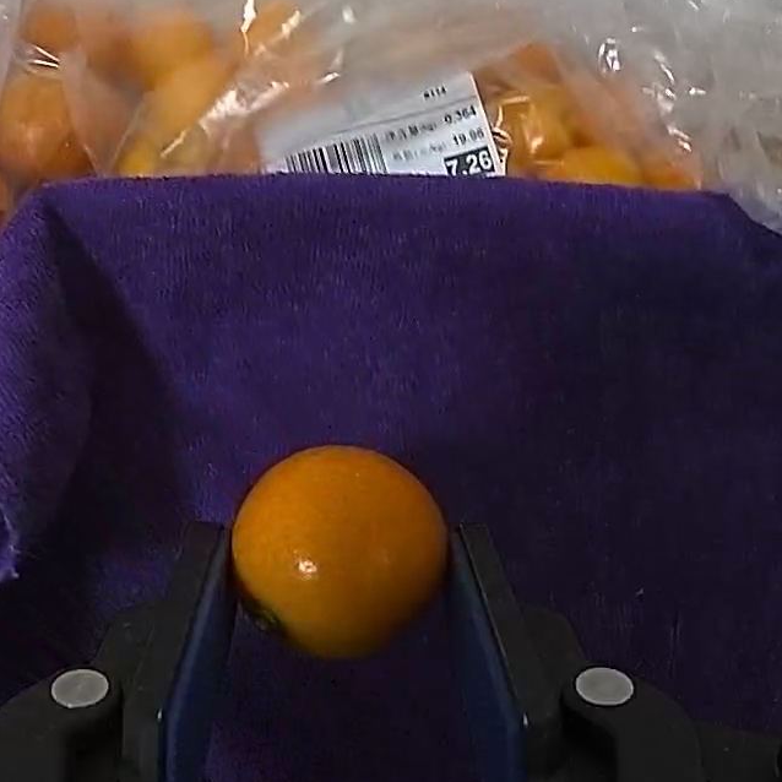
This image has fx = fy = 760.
If the arm reached for the image centre instead of the purple towel @ (721, 440), which way would it need to shift to reach the purple towel @ (721, 440), left or right?
right
Which direction, left or right, would a camera pan that heads toward the purple towel @ (721, 440)?
right
